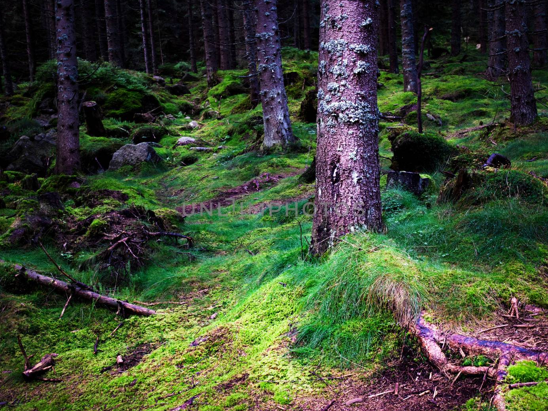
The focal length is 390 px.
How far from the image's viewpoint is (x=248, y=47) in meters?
18.0

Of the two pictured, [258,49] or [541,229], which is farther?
[258,49]

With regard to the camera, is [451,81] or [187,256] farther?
[451,81]

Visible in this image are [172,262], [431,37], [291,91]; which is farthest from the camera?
[431,37]

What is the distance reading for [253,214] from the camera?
284 inches

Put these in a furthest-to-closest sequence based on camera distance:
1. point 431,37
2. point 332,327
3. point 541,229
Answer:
point 431,37
point 541,229
point 332,327

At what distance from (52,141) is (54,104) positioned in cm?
519

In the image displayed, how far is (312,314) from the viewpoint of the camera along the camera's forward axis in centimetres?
305

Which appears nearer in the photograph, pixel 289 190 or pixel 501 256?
pixel 501 256

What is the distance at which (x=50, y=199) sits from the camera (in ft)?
19.2

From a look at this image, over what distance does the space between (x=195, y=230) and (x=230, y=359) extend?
3771 mm

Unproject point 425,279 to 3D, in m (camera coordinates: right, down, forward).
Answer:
(1.13, 0.55, 2.90)

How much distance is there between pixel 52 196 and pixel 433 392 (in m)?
5.77

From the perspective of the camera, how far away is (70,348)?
3.55m

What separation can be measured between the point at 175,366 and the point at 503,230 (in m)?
3.05

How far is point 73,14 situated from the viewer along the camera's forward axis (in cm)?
931

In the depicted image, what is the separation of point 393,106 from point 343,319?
12.1m

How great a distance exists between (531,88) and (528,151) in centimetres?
208

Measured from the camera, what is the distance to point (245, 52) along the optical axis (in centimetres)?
2585

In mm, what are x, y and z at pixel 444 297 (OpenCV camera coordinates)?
(1219, 655, 2782)

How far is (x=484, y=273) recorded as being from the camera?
10.1ft

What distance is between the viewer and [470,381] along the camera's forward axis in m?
2.21

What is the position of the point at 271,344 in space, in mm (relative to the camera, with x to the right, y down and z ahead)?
(-21, 1071, 2999)
